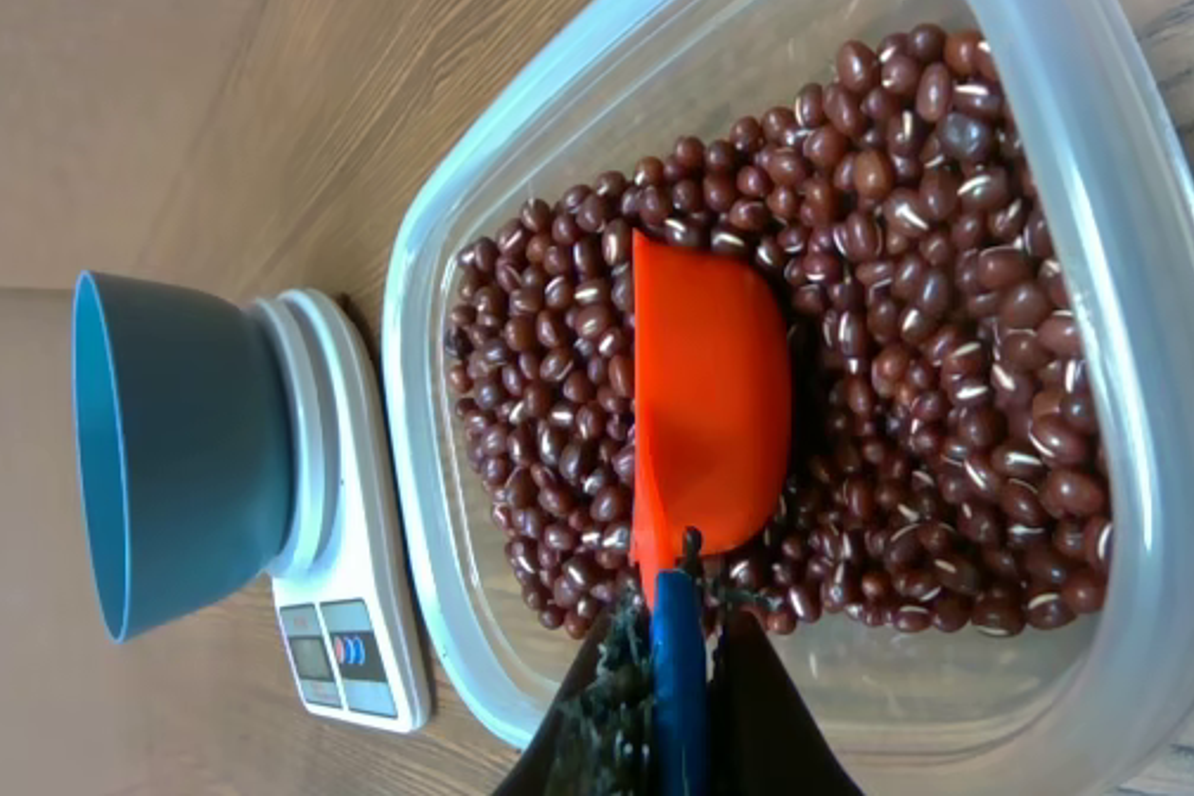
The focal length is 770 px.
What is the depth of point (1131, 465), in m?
0.066
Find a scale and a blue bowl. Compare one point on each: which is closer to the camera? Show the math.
Scale: pixel (339, 574), depth ≈ 35.9 cm
Blue bowl: pixel (181, 418), depth ≈ 30.1 cm
Compare the depths: 30.1 < 35.9
Closer to the camera: blue bowl
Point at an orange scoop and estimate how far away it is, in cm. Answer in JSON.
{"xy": [714, 354], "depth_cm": 12.5}
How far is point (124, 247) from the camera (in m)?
0.841
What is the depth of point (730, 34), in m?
0.109
